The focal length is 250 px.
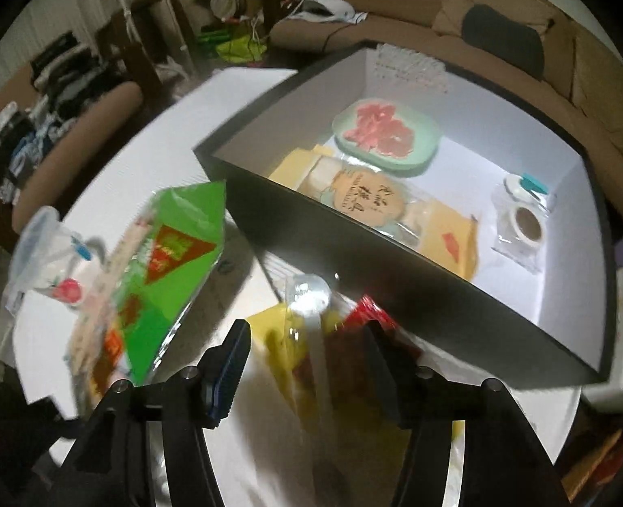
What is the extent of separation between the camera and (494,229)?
8.76 inches

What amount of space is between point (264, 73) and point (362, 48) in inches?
9.77

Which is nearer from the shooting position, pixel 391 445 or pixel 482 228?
pixel 391 445

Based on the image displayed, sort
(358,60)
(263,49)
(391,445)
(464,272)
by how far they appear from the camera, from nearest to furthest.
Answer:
(391,445) < (464,272) < (358,60) < (263,49)

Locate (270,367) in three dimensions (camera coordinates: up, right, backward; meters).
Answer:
(-0.079, -0.028, -0.159)

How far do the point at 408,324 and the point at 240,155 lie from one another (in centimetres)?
17.8

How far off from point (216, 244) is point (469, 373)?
0.688ft

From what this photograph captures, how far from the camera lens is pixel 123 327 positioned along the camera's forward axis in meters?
0.14

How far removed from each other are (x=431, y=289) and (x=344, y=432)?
106 mm

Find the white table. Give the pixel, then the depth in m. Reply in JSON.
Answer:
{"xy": [158, 150], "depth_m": 0.332}

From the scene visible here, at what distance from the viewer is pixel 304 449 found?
0.13 m

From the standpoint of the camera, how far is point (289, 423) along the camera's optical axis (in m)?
0.14

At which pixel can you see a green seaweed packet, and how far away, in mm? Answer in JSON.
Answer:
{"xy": [178, 252], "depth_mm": 158}

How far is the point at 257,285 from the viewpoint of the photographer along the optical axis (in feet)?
0.66

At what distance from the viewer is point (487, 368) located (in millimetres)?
144

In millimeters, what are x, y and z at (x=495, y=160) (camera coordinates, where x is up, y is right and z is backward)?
(129, 255, -258)

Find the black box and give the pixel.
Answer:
[352,256]

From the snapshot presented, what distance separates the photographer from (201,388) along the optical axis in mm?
68

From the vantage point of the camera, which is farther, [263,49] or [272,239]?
[263,49]

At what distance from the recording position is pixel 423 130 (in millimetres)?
269
